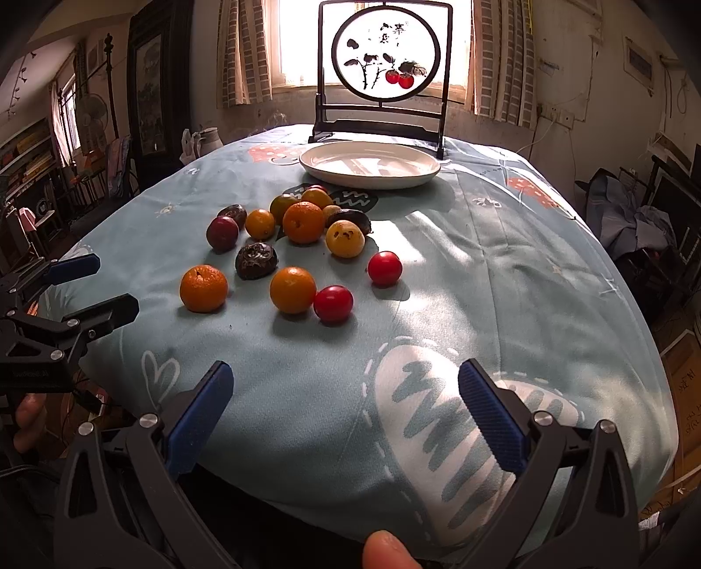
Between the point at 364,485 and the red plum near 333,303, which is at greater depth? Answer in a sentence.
The red plum near 333,303 lies farther out.
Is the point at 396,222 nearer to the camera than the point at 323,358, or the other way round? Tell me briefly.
Should be the point at 323,358.
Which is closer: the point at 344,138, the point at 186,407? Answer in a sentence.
It's the point at 186,407.
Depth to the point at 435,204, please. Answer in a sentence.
I'd estimate 14.7 in.
